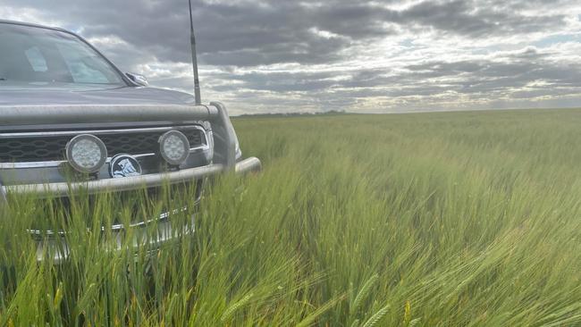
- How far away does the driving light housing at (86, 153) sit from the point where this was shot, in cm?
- Along the camera's viewing axis, the driving light housing at (86, 153) is 235.0cm out.
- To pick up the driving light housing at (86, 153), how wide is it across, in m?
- For the driving light housing at (86, 153), the width is 0.180m.
